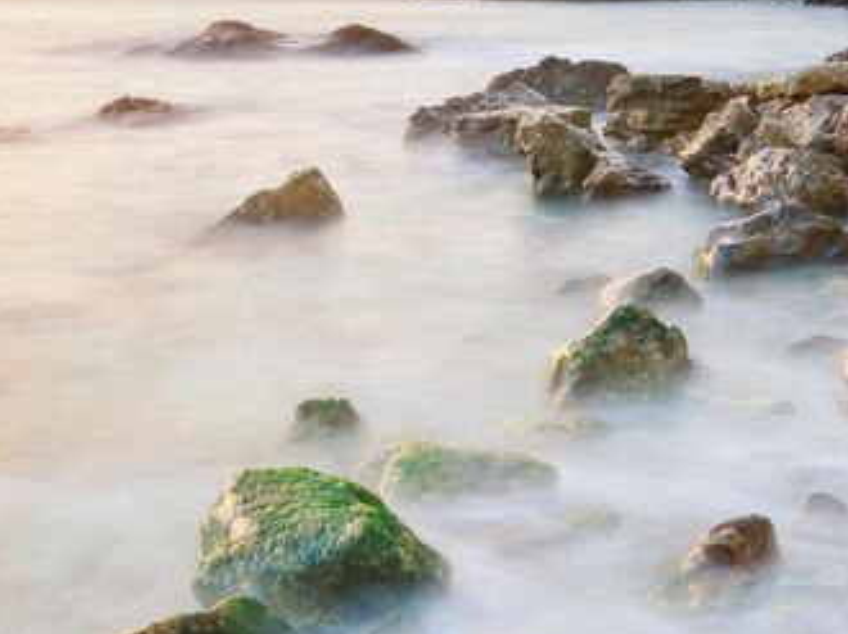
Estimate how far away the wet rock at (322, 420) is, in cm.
557.0
